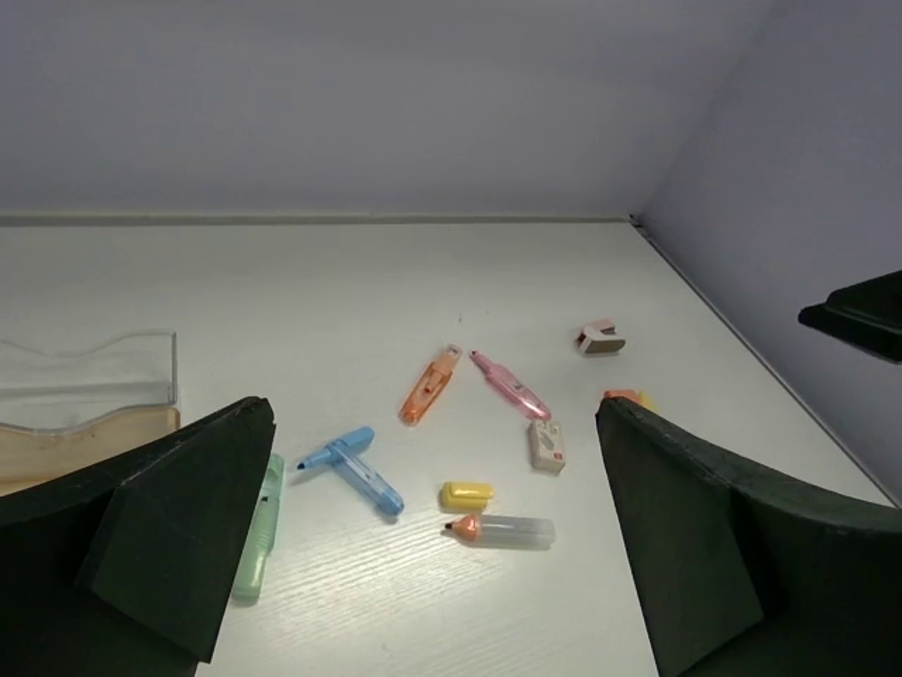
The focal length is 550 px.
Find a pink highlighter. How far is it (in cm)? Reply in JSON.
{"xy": [499, 377], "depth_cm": 61.5}
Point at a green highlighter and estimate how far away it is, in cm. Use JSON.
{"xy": [261, 536], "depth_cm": 42.6}
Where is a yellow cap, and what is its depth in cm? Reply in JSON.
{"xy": [468, 497], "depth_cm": 49.4}
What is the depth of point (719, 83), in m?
0.882
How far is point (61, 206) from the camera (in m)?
0.611
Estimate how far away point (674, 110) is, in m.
0.888
